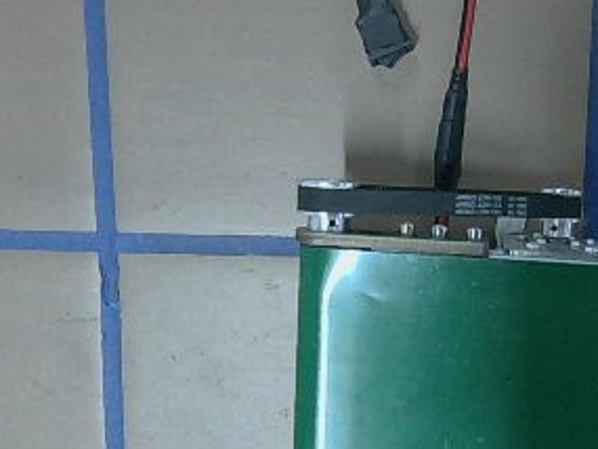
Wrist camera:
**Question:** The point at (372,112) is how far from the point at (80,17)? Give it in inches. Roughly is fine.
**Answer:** About 6 in

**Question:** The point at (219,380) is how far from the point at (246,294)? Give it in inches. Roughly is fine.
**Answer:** About 2 in

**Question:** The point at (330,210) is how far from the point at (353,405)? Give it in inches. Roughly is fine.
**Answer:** About 3 in

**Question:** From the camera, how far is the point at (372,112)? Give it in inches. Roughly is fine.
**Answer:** About 18 in

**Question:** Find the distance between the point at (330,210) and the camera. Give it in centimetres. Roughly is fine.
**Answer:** About 41 cm

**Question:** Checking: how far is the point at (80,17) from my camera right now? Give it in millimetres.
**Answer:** About 488 mm

